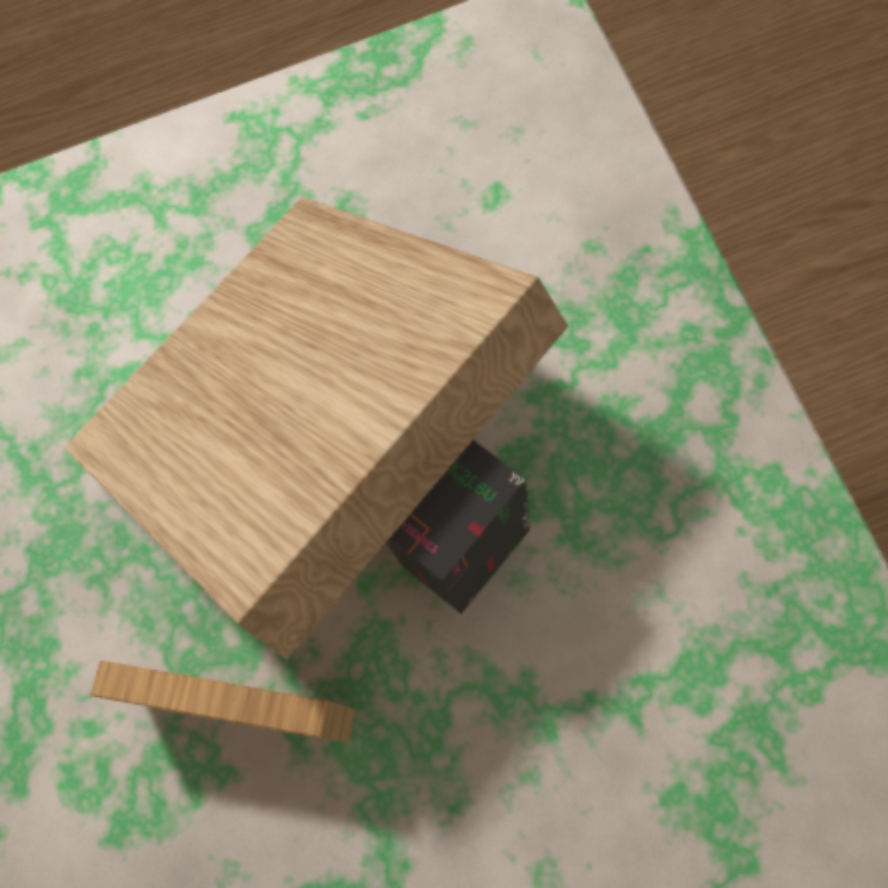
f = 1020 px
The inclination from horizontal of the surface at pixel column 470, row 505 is 0 degrees.
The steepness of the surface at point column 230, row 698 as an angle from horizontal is 0 degrees.
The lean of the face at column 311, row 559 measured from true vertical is 31 degrees.
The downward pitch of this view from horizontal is 71 degrees.
